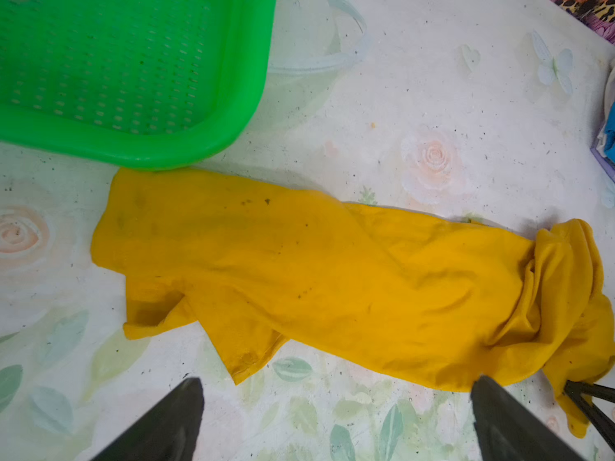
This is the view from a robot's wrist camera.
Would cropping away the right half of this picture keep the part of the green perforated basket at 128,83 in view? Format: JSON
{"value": "yes"}
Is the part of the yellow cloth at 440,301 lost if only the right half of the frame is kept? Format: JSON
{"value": "no"}
